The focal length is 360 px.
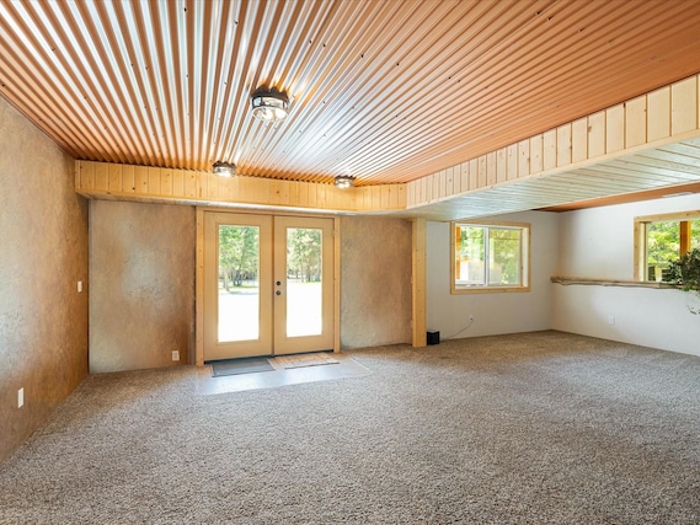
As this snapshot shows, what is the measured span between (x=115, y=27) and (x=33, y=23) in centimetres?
35

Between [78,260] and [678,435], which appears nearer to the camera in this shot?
[678,435]

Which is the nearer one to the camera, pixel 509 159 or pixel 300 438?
pixel 300 438

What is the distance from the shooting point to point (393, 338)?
593 cm

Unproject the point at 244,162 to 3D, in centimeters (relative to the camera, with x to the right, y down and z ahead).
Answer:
(-119, -112, 406)

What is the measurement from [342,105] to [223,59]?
2.73 feet

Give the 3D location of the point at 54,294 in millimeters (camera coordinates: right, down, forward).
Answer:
(-2711, 294, 3327)

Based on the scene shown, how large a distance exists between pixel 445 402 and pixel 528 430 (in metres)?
0.78

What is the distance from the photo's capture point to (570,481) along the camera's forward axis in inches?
87.9

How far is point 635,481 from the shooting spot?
7.35 ft

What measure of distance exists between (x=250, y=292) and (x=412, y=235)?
8.83 ft

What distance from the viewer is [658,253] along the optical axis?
232 inches

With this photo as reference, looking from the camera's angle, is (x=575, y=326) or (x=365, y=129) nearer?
(x=365, y=129)

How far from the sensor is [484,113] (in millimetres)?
2633

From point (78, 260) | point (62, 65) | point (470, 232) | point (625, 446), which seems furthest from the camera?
point (470, 232)

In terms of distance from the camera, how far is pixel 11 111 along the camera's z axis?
2499 millimetres

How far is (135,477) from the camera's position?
7.44ft

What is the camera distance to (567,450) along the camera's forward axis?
8.53 ft

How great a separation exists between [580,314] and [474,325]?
7.10 ft

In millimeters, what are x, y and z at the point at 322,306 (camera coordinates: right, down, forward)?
(-409, 672, 5475)

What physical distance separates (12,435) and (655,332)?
25.9ft

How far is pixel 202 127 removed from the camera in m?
2.99

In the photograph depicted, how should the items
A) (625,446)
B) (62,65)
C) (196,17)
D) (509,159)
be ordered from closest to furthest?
(196,17) < (62,65) < (625,446) < (509,159)
